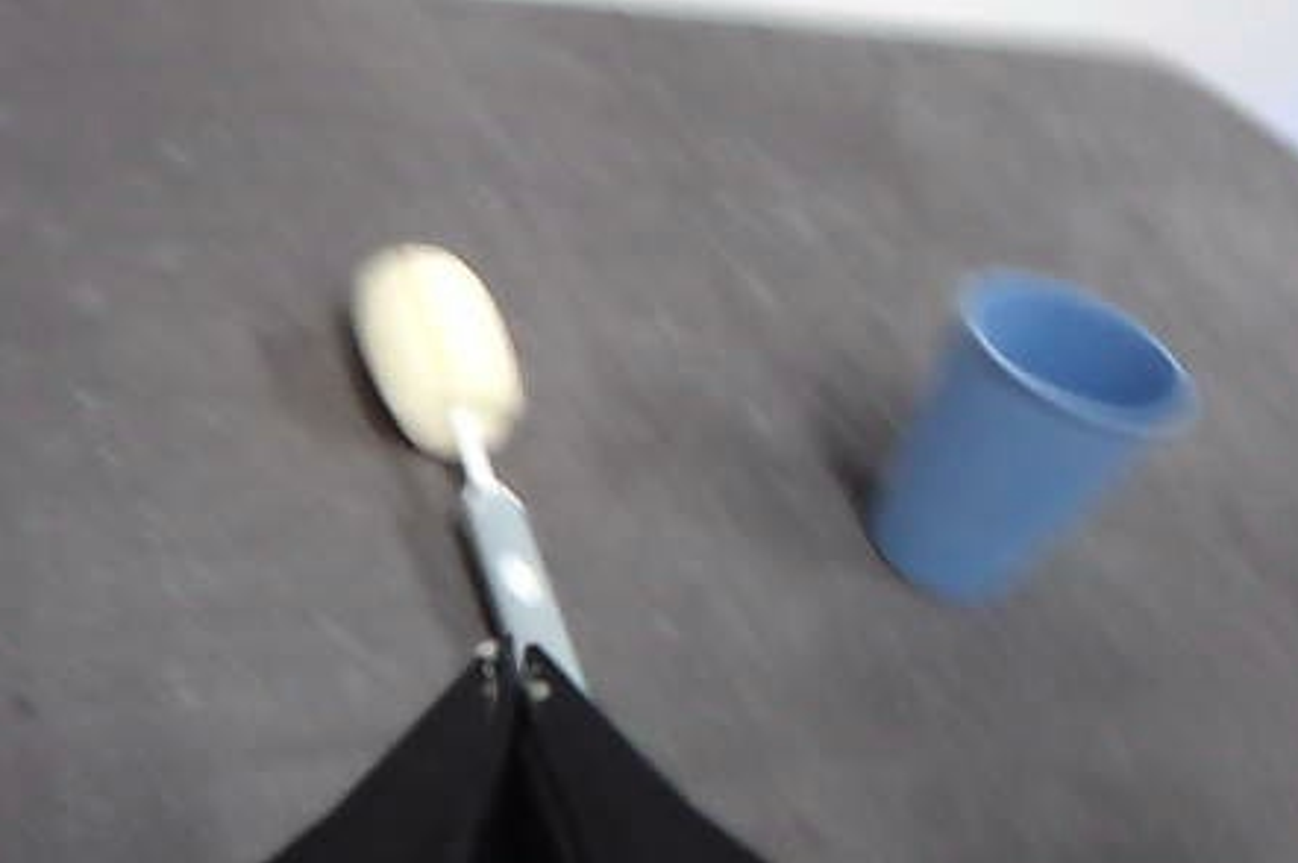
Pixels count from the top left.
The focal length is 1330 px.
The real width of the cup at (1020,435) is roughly 7.2 cm.
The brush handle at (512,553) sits 43.8 cm from the camera.
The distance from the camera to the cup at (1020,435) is 45.2 cm.
